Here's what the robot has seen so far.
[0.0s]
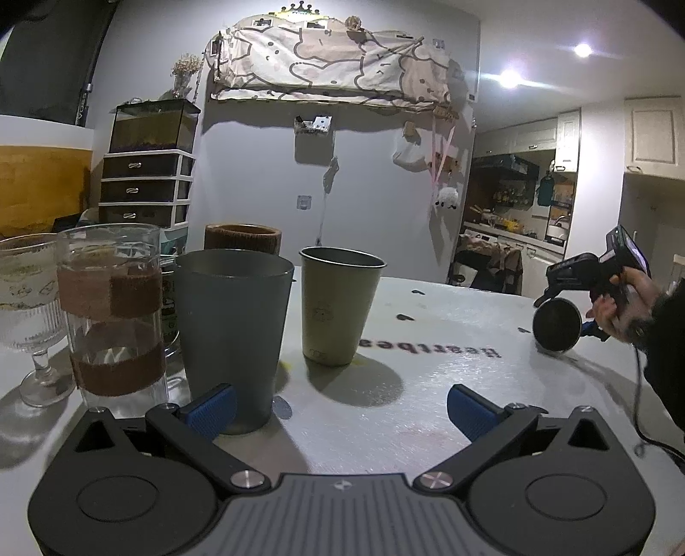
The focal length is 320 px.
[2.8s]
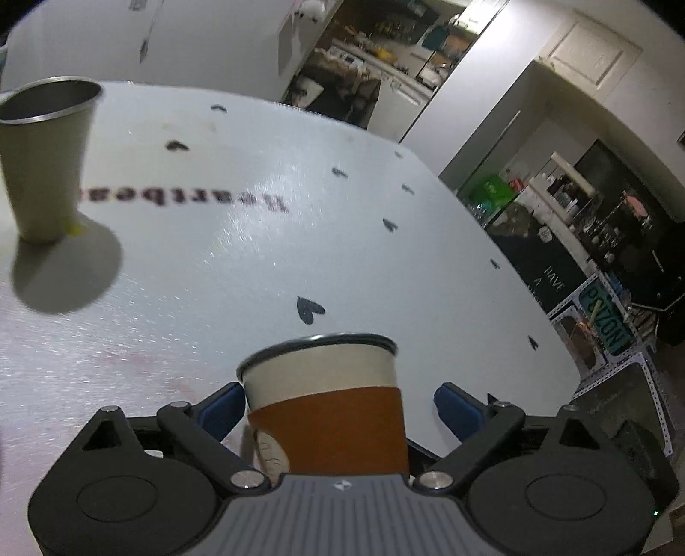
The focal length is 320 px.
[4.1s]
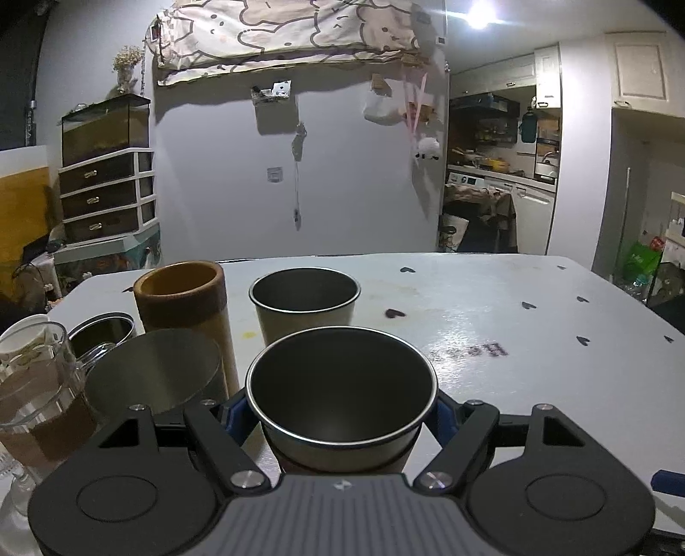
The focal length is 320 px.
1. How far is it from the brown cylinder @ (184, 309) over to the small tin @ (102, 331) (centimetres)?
As the crow flies, the brown cylinder @ (184, 309) to the small tin @ (102, 331) is 12.5 cm.
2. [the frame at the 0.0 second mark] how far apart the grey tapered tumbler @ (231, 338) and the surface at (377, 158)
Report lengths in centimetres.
From the grey tapered tumbler @ (231, 338) to the surface at (377, 158) it is 117.6 cm.
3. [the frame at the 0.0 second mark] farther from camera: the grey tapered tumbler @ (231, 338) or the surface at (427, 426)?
Between the grey tapered tumbler @ (231, 338) and the surface at (427, 426), the more distant from the lens is the surface at (427, 426).
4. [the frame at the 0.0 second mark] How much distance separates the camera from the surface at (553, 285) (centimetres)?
The camera is separated from the surface at (553, 285) by 39.2 cm.
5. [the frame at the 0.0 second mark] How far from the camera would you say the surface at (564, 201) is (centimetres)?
Measured from the camera, the surface at (564, 201) is 176.1 cm away.
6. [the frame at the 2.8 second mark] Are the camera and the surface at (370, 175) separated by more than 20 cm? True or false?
True.
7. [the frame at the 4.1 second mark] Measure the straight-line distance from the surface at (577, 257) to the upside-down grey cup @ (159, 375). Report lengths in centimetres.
Going straight from the surface at (577, 257) to the upside-down grey cup @ (159, 375) covers 208.9 cm.
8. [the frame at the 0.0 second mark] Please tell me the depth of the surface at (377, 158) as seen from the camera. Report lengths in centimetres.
The range from the camera to the surface at (377, 158) is 115.5 cm.
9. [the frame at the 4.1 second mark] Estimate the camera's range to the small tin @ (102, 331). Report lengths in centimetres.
Relative to the camera, the small tin @ (102, 331) sits at a depth of 23.4 cm.
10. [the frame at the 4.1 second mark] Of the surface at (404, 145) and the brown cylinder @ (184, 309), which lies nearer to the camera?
In the comparison between the surface at (404, 145) and the brown cylinder @ (184, 309), the closer to the camera is the brown cylinder @ (184, 309).
